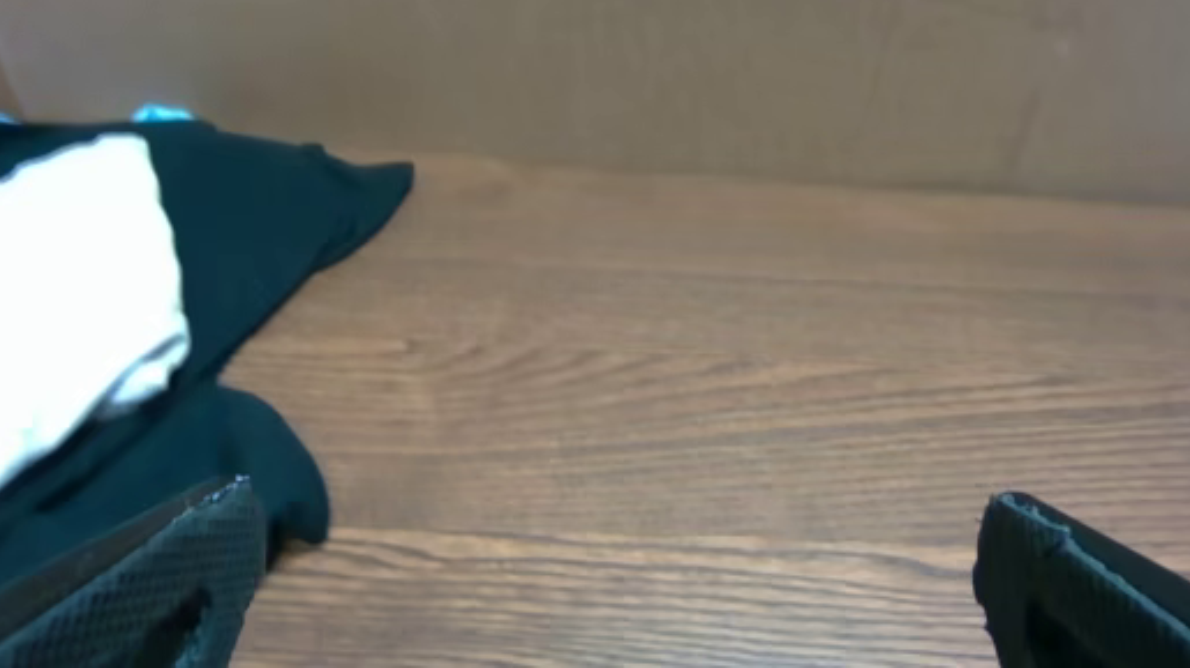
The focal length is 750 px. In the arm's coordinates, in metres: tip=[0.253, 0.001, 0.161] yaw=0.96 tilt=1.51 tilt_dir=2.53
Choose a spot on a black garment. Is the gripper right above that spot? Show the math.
Black garment: pixel (278, 209)
Going straight down, the gripper lands: below the picture
Gap right in the picture ≈ -0.208 m
Gap up in the picture ≈ 0.354 m
Picture right, in the arm's axes = (cos(yaw), sin(yaw)) = (cos(0.96), sin(0.96)) = (0.574, 0.819)
Picture up, in the arm's axes = (-sin(yaw), cos(yaw)) = (-0.819, 0.574)
Move = gap right * picture right + gap up * picture up = -0.208 * (0.574, 0.819) + 0.354 * (-0.819, 0.574) = (-0.409, 0.033) m
Target = tip + move = (0.253, 0.001) + (-0.409, 0.033) = (-0.156, 0.034) m
Length of the move = sqrt((-0.409)^2 + 0.033^2) = 0.410 m
Lined up (within 0.02 m)? 0.410 >= 0.02, so no
